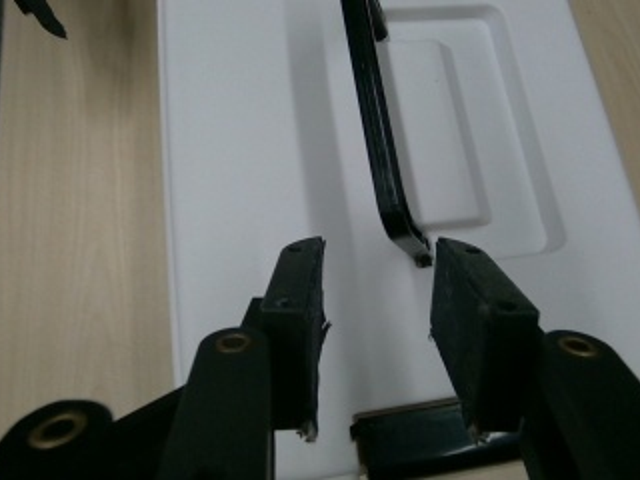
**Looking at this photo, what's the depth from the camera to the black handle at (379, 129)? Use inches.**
5.0

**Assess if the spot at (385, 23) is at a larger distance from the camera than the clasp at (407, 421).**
yes

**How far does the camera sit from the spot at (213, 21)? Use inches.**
7.0

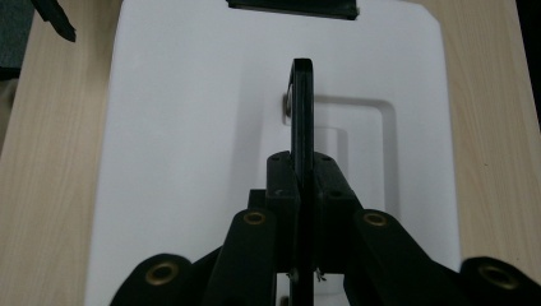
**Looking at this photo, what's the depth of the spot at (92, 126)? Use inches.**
10.8

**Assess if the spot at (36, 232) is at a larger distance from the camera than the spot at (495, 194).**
no

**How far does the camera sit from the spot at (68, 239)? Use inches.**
9.9

